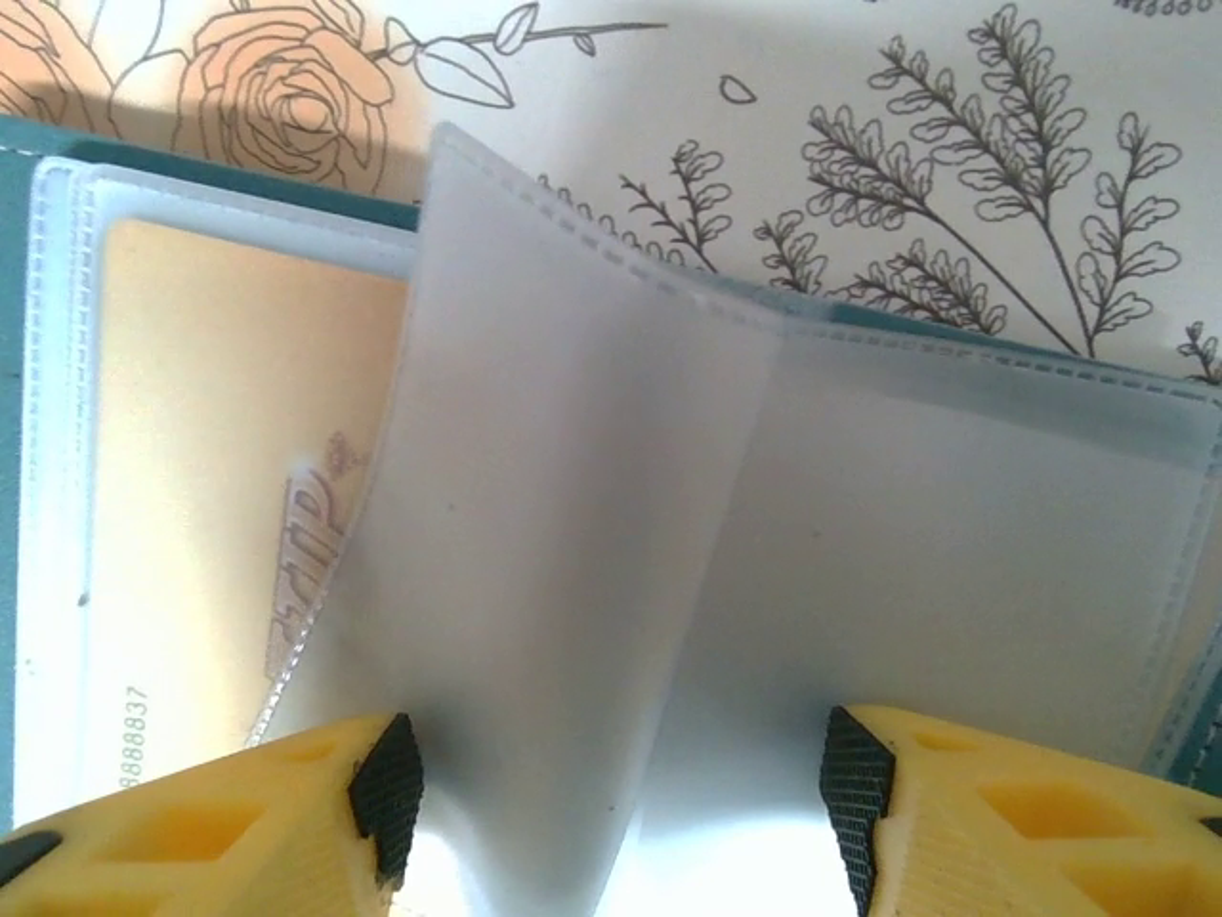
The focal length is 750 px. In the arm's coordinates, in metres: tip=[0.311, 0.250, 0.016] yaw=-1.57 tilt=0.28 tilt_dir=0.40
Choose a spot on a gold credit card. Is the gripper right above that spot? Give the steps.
Gold credit card: at (193, 497)
Spot straight below the gripper: (630, 717)
Gap right in the image ≈ -0.058 m
Gap up in the image ≈ 0.030 m
Image right, in the arm's axes = (cos(yaw), sin(yaw)) = (cos(-1.57), sin(-1.57)) = (0.001, -1.000)
Image up, in the arm's axes = (-sin(yaw), cos(yaw)) = (1.000, 0.001)
Move = gap right * image right + gap up * image up = -0.058 * (0.001, -1.000) + 0.030 * (1.000, 0.001) = (0.030, 0.058) m
New position = tip + move = (0.311, 0.250) + (0.030, 0.058) = (0.341, 0.308) m
Distance to move = sqrt(0.030^2 + 0.058^2) = 0.065 m
Lined up (within 0.02 m)? 0.065 >= 0.02, so no
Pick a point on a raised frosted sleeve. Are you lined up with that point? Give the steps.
Raised frosted sleeve: at (575, 480)
Spot straight below the gripper: (630, 717)
Gap right in the image ≈ -0.006 m
Gap up in the image ≈ 0.033 m
Image right, in the arm's axes = (cos(yaw), sin(yaw)) = (cos(-1.57), sin(-1.57)) = (0.001, -1.000)
Image up, in the arm's axes = (-sin(yaw), cos(yaw)) = (1.000, 0.001)
Move = gap right * image right + gap up * image up = -0.006 * (0.001, -1.000) + 0.033 * (1.000, 0.001) = (0.033, 0.006) m
New position = tip + move = (0.311, 0.250) + (0.033, 0.006) = (0.344, 0.256) m
Distance to move = sqrt(0.033^2 + 0.006^2) = 0.034 m
Lined up (within 0.02 m)? 0.034 >= 0.02, so no
